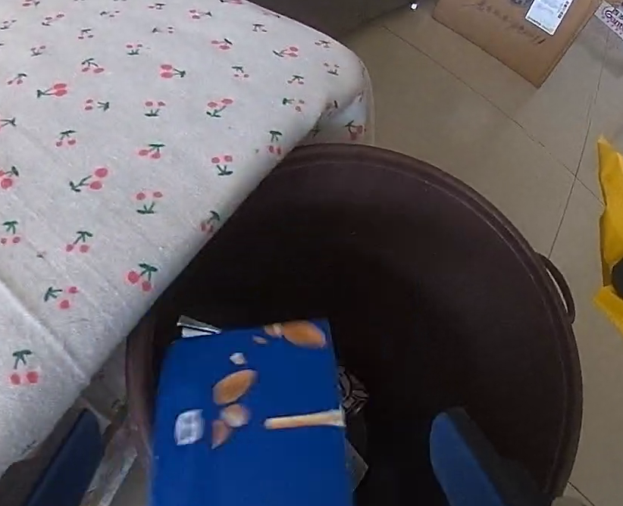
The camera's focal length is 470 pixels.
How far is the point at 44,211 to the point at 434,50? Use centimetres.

96.0 cm

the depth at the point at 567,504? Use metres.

0.071 m

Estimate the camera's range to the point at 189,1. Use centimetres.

29.0 cm

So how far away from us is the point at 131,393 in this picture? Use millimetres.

174 mm

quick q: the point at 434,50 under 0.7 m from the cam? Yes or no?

no

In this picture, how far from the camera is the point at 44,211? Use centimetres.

17.1 cm

